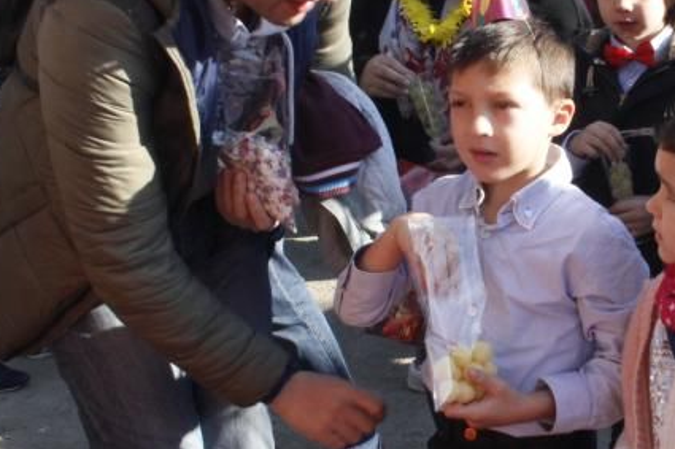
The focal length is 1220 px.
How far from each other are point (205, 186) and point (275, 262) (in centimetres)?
48

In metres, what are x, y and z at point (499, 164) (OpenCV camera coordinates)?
(0.30, -0.11, 2.22)

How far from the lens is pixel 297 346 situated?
8.67 ft

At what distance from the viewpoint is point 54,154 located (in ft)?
6.88

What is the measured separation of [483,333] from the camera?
2.23m

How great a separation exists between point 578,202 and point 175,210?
0.73 metres

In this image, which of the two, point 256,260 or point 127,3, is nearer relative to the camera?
point 127,3

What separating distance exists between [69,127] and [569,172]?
35.5 inches

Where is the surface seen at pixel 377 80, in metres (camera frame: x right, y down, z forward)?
(0.12, -0.42, 3.57)

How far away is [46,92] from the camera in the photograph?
208 centimetres

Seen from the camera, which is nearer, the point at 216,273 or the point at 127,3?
the point at 127,3

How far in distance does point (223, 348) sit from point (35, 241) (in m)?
0.38

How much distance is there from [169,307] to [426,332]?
48cm

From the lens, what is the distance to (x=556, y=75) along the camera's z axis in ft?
7.48

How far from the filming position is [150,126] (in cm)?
214

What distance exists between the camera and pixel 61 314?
2.26m

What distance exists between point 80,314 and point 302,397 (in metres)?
0.42

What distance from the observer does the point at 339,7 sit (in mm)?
2612

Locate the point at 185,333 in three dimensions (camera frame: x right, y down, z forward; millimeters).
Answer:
(-259, 189, 2152)

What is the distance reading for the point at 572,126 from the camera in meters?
3.19
